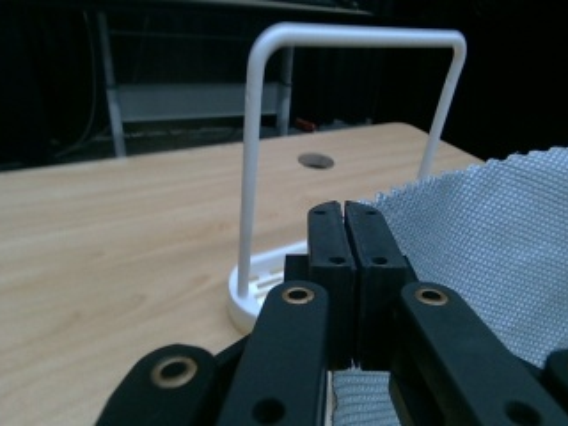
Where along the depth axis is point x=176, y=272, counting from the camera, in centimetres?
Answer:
31.3 cm
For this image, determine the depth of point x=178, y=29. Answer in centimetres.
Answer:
173.5 cm
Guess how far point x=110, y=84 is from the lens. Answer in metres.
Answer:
1.447 m
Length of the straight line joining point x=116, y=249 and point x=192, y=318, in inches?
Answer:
4.1 in
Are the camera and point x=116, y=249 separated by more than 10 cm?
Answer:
yes
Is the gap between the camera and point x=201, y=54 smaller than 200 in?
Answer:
yes
